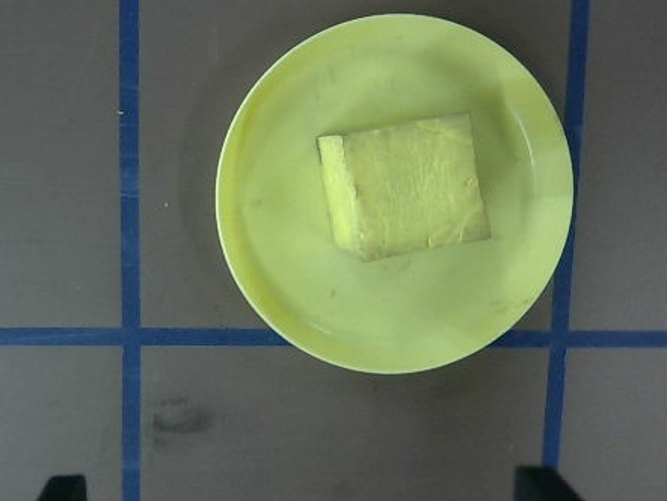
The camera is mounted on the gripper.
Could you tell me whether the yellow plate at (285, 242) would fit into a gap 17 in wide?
yes
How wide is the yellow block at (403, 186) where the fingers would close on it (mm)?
My estimate is 76 mm.
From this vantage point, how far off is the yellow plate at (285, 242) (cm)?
Looks like 37.1 cm.
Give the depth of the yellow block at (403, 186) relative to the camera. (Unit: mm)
Its depth is about 326 mm.
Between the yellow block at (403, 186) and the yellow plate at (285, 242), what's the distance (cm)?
Just about 7.5 cm.
